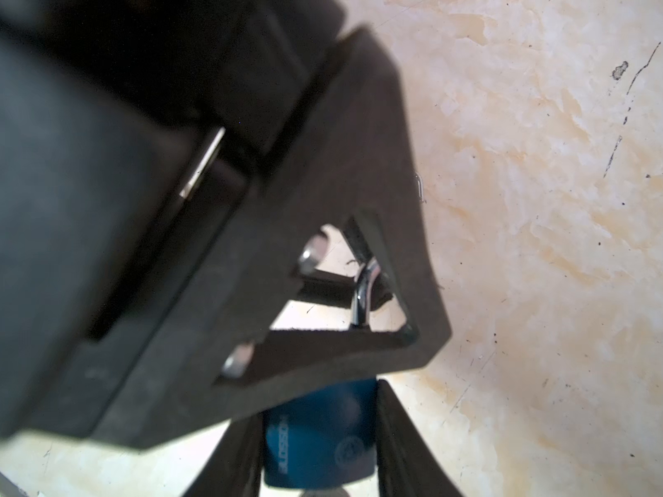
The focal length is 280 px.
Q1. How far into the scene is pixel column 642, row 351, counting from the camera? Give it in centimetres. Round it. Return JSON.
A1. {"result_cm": 24}

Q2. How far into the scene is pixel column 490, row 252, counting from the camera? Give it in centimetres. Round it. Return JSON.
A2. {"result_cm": 24}

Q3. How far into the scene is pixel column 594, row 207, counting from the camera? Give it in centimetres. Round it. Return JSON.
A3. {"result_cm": 26}

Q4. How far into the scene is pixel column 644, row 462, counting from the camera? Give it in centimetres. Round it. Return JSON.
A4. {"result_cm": 23}

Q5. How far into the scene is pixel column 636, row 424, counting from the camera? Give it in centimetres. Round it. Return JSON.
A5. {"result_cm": 24}

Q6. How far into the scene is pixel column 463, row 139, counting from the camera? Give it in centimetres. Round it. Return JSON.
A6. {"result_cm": 25}

